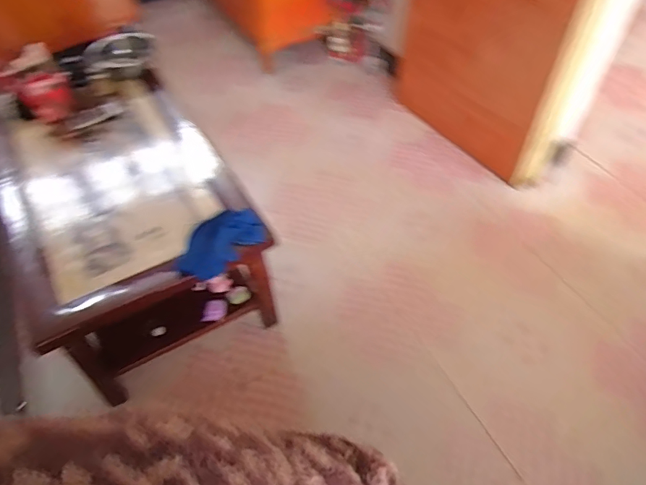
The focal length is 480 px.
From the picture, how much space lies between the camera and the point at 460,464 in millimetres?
1321

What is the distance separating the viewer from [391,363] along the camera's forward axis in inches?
59.24

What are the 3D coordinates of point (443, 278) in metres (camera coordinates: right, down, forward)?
(0.426, 0.129, 1.732)

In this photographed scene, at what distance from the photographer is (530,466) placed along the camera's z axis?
1.29 m

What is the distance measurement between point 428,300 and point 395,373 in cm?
31.1

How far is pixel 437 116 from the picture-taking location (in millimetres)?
2074

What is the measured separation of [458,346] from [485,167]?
79.0 cm

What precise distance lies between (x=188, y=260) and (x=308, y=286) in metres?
0.53

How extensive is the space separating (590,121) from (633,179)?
38.3 centimetres

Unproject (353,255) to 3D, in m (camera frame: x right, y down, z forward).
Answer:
(0.111, 0.046, 1.764)

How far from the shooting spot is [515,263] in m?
1.75

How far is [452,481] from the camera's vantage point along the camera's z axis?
1289mm

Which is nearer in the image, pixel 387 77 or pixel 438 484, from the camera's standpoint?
pixel 438 484

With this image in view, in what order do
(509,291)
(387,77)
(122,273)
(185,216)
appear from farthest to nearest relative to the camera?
(387,77), (509,291), (185,216), (122,273)

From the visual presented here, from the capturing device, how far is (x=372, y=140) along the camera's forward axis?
2.14 m

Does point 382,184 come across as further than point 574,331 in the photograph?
Yes

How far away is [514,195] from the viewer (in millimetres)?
1894

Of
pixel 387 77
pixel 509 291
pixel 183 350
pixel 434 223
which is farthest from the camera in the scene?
pixel 387 77

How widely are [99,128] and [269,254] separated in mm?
673

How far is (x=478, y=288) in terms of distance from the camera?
1708 mm

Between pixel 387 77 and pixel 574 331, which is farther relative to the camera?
pixel 387 77

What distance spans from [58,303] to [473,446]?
1135mm

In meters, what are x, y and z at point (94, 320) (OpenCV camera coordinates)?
(-0.529, 0.180, 1.096)
